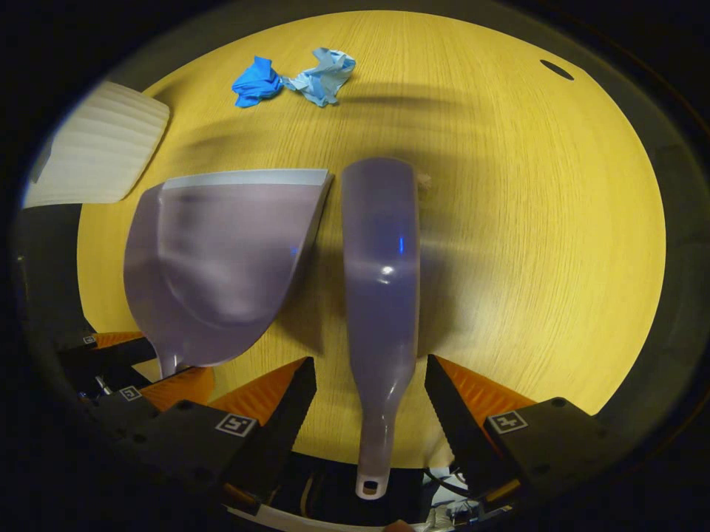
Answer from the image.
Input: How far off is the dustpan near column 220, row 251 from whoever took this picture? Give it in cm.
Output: 16.4 cm.
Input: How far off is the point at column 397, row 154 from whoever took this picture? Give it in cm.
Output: 13.9 cm.
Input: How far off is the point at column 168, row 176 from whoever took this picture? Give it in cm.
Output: 17.1 cm.
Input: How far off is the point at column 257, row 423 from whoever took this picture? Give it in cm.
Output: 6.5 cm.
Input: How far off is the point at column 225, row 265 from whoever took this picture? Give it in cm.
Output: 16.4 cm.
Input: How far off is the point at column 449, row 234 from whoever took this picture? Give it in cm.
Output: 13.8 cm.
